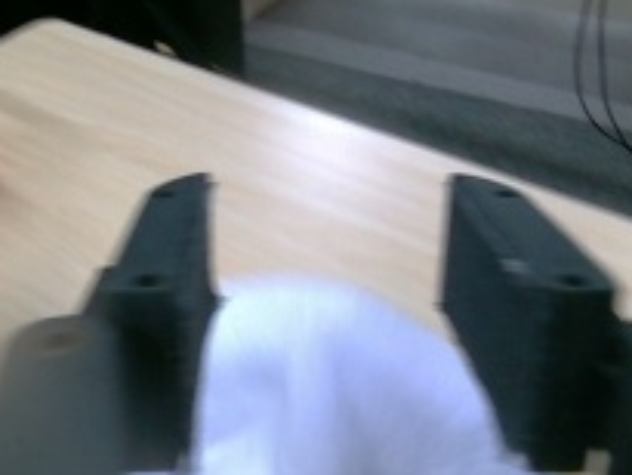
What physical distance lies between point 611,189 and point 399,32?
73.5 centimetres

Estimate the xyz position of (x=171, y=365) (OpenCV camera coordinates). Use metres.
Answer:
(-0.017, 0.015, 0.079)

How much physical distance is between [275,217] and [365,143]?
8.9 centimetres

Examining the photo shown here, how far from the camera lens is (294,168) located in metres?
0.45

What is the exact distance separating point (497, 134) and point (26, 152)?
117.4 centimetres

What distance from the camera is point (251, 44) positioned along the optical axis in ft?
6.02

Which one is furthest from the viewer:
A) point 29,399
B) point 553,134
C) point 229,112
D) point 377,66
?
point 377,66

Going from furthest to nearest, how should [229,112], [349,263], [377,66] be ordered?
[377,66] > [229,112] > [349,263]

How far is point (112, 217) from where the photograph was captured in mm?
423

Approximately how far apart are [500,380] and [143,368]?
4.3 cm

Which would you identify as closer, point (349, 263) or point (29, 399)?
point (29, 399)

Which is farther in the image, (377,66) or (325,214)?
(377,66)

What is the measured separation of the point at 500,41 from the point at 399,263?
1.45m

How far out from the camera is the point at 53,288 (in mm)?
382

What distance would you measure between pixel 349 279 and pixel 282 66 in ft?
4.76

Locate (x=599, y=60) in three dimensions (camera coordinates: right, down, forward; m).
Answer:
(0.591, -0.373, 1.417)

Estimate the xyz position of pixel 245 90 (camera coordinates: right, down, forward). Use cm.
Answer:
(-5.6, -11.4, 51.4)

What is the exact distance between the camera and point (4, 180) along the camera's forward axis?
1.498ft

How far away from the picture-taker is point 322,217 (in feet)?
1.34

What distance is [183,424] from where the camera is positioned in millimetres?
83

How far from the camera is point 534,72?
62.70 inches

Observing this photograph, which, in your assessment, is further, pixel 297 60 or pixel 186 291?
pixel 297 60

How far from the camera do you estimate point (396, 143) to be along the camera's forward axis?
0.45m
